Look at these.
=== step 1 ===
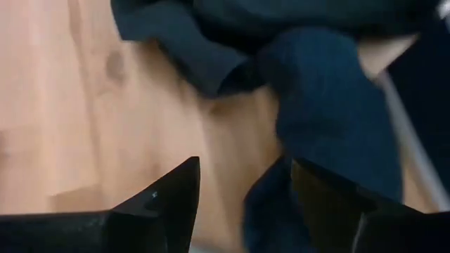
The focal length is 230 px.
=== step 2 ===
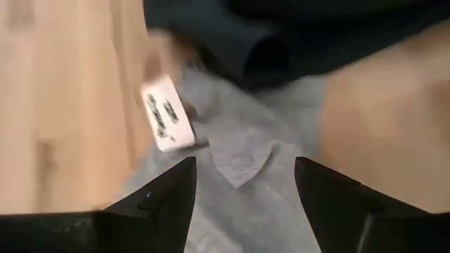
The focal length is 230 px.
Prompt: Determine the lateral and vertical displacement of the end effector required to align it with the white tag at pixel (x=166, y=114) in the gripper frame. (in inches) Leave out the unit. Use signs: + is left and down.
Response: [+2.3, -0.1]

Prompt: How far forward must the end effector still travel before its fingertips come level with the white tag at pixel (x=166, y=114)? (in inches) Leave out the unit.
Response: 2.8

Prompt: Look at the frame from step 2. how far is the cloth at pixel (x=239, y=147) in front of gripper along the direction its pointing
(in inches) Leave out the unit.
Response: 1.9

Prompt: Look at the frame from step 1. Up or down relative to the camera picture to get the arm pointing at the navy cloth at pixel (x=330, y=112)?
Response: up

